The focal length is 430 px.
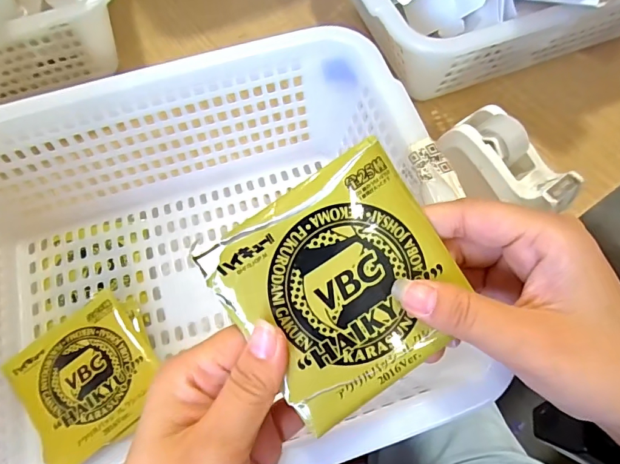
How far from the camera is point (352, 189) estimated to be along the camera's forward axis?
6.58 inches

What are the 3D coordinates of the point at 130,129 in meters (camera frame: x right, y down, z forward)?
(-0.132, -0.075, 0.320)

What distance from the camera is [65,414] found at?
0.956ft

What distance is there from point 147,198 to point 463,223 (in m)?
0.277

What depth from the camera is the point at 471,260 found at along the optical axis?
191 mm

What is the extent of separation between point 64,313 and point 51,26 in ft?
0.781

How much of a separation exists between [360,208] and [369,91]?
0.160 metres

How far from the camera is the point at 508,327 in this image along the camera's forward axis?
156 mm

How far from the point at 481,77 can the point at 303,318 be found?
0.350m

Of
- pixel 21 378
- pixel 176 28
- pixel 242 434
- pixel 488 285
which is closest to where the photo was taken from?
pixel 242 434

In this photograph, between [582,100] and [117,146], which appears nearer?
[117,146]

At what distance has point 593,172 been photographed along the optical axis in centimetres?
38.9

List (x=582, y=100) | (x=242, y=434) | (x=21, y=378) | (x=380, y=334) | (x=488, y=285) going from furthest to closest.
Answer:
1. (x=582, y=100)
2. (x=21, y=378)
3. (x=488, y=285)
4. (x=380, y=334)
5. (x=242, y=434)

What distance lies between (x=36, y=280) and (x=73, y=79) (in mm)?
211

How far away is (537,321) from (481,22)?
28.5 cm

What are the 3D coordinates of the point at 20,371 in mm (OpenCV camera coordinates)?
(-199, 96, 299)

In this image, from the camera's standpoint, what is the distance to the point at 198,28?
1.608 ft

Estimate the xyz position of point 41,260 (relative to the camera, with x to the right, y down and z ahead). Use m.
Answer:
(-0.217, 0.023, 0.350)

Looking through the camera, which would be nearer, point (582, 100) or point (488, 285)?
point (488, 285)

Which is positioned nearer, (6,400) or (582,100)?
(6,400)

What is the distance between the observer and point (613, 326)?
0.153 meters

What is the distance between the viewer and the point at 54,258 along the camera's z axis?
0.351m

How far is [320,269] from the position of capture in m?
0.168
